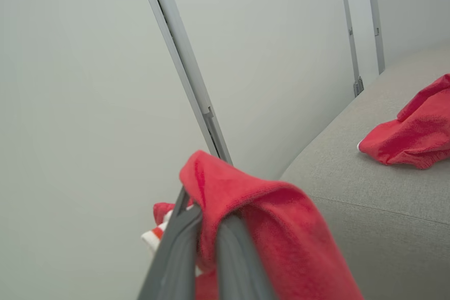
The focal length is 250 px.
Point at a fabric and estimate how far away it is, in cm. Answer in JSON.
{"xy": [441, 128], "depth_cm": 36.3}
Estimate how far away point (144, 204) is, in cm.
63.5
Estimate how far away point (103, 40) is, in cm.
54.0
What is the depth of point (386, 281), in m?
0.411
